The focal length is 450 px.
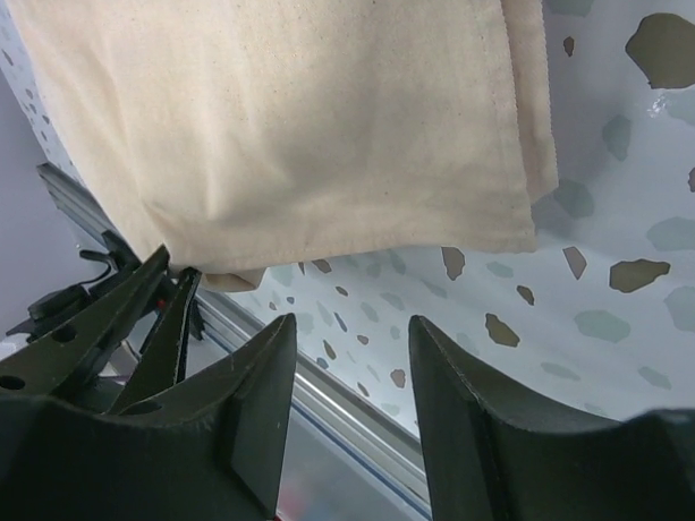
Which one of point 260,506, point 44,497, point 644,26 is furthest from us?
point 644,26

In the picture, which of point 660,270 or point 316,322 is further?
point 316,322

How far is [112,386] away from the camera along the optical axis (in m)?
0.207

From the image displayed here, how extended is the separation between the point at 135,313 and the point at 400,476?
0.264 m

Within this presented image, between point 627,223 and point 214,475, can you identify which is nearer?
point 214,475

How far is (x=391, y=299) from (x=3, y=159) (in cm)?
65.2

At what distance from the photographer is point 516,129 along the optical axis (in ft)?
0.406

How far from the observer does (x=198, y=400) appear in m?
0.078

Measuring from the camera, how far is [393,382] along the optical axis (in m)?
0.296

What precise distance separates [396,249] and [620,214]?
0.107 metres

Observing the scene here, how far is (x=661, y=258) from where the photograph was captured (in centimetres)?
14.1

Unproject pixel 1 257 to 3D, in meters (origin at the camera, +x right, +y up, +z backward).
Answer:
(-0.528, 0.004, -0.682)

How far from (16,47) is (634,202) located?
0.577m

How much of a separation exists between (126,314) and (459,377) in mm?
159

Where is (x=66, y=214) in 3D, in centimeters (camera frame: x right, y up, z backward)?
(-43.9, 7.1, -70.0)

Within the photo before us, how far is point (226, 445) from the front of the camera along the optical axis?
6.8cm

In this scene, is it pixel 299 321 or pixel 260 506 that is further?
pixel 299 321

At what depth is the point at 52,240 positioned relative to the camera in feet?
2.401

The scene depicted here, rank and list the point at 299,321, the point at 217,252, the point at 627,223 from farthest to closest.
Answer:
1. the point at 299,321
2. the point at 217,252
3. the point at 627,223

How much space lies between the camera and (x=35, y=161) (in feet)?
2.173

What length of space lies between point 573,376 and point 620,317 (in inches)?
1.64

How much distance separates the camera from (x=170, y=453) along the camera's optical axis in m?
0.049

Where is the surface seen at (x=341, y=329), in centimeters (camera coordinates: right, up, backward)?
(-0.4, -4.7, -30.8)
